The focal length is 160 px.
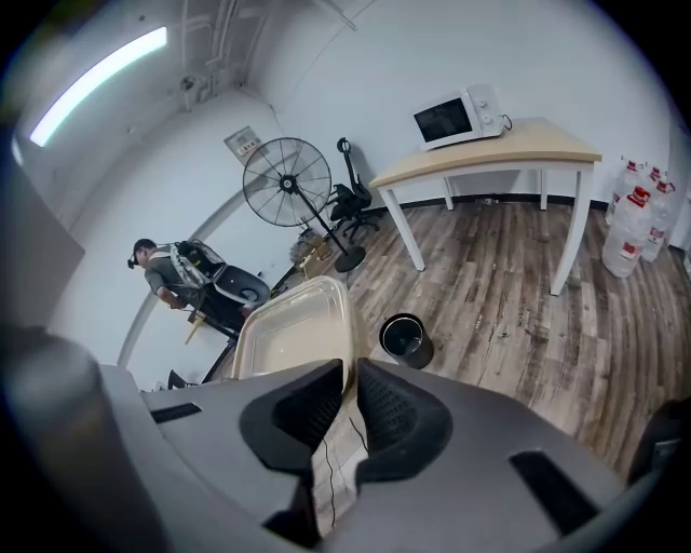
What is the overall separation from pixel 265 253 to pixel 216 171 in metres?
1.448

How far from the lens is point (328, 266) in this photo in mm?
2213

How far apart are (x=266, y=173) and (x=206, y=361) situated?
294.5 centimetres

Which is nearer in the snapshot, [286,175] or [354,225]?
[286,175]

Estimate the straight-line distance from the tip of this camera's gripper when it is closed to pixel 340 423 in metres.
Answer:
1.104

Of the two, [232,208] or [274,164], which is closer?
[274,164]

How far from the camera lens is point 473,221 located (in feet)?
4.172

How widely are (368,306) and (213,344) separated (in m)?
2.626

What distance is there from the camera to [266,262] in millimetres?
2502

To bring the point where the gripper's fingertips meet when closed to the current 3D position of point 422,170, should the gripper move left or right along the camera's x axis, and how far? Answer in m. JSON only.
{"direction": "right", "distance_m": 0.341}

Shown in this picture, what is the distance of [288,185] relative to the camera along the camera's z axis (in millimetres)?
1367

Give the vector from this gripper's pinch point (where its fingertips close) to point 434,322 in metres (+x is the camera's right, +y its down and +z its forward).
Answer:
(0.550, 0.212, 0.835)

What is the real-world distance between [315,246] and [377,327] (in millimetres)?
1839

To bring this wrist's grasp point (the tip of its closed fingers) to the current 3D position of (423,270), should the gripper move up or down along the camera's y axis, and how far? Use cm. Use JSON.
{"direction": "up", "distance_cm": 12.9}

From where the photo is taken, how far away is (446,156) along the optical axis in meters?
0.573

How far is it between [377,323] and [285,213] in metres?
1.302

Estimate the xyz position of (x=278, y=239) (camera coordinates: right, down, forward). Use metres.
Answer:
(-1.140, -0.667, 2.544)

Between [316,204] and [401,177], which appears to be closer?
[401,177]

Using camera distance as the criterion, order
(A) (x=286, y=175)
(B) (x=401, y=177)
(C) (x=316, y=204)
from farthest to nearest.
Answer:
(C) (x=316, y=204) > (A) (x=286, y=175) > (B) (x=401, y=177)

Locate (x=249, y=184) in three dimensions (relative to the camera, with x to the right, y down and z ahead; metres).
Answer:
(-0.861, -0.846, 1.210)

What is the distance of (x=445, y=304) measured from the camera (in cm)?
97.7

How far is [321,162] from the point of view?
4.241 ft

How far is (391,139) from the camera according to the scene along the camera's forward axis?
57.97 inches

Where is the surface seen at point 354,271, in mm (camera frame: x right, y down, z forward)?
(78, -89, 1782)

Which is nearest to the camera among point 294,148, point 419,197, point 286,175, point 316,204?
point 294,148

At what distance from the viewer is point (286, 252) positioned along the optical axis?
8.787ft

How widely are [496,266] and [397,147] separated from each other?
1583 mm
